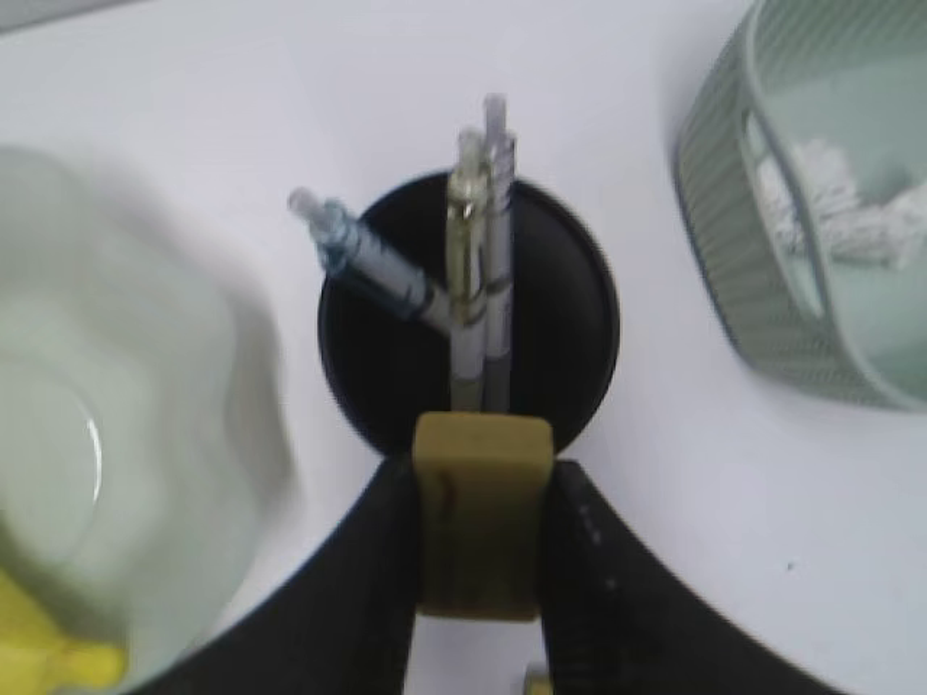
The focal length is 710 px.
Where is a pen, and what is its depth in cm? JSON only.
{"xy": [355, 257], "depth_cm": 17.5}
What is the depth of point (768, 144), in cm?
21.3
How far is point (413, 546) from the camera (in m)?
0.104
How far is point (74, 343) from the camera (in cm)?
26.7
